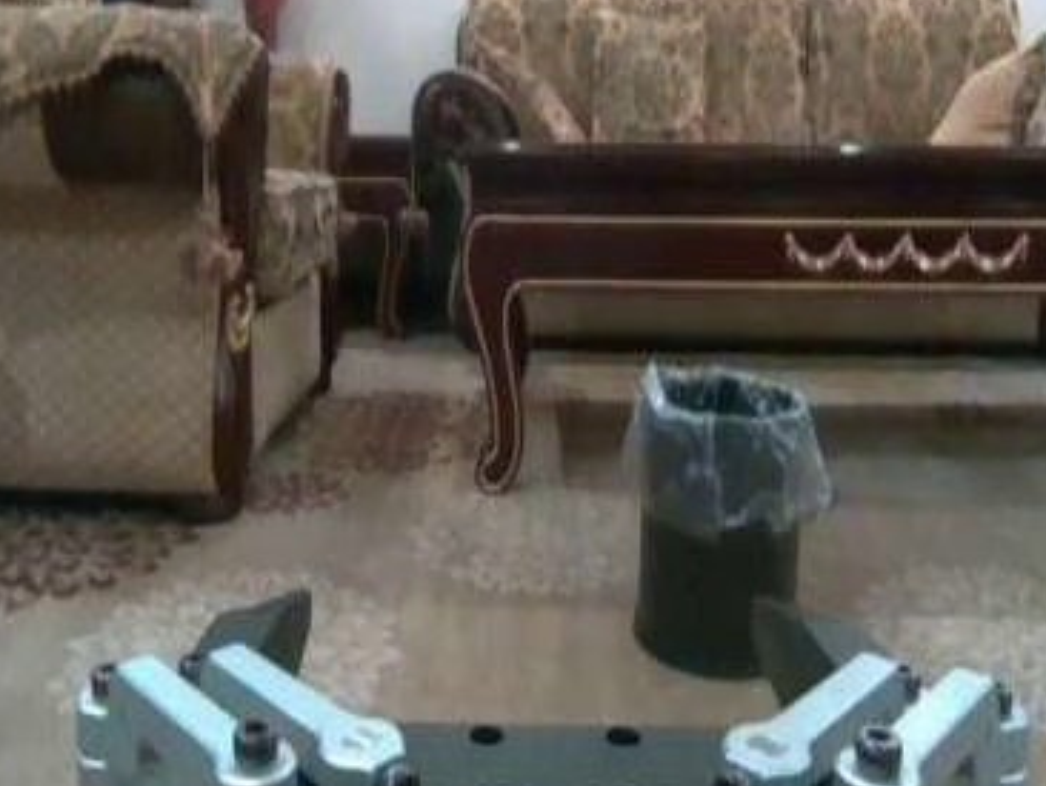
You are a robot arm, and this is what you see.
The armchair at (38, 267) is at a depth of 5.2 ft.
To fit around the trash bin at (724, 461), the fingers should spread 0.7 ft.
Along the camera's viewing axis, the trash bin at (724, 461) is 3.8 ft out.
